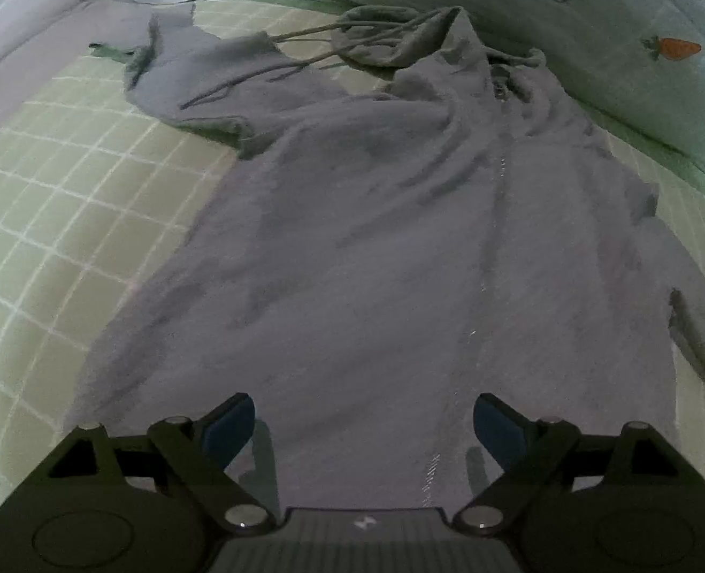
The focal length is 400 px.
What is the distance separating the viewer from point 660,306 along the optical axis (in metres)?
0.246

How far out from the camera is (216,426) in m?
0.101

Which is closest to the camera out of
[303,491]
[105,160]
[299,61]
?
[303,491]

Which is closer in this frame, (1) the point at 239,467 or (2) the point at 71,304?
(1) the point at 239,467

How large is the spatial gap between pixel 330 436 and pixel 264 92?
271 millimetres

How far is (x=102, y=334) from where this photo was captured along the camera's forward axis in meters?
0.177

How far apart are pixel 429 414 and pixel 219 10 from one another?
512mm

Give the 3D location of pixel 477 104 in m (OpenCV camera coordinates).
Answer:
(0.104, -0.153, 0.293)

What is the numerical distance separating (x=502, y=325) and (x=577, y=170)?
0.603 feet

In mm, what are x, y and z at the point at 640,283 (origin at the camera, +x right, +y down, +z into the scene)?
(227, -3, 251)

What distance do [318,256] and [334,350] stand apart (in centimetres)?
5.6

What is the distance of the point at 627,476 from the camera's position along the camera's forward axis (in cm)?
5.9

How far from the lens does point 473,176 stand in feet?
0.877

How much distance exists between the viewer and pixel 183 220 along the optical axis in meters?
0.229

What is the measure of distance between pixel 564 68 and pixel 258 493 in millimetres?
475

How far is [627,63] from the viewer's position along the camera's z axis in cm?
29.2

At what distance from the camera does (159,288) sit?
19.3 cm

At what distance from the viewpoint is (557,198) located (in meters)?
0.271

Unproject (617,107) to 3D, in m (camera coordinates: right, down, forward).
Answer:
(0.313, -0.215, 0.356)

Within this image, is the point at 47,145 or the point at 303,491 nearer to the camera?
the point at 303,491

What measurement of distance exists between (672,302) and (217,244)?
0.352m

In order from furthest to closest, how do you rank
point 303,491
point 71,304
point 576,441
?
point 71,304, point 303,491, point 576,441

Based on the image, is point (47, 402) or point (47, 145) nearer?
point (47, 402)
